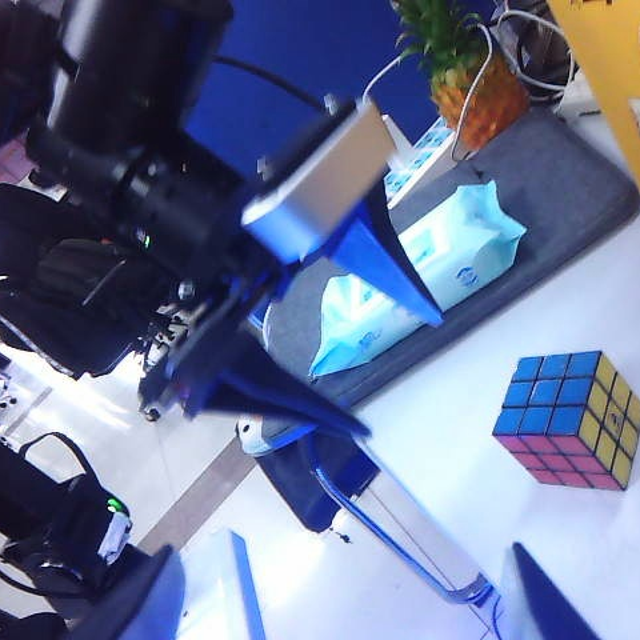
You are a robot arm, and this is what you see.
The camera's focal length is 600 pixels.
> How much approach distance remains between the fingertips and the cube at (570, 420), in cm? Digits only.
18.9
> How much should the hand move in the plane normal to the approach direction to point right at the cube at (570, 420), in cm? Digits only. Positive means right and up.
+9.6, -13.6
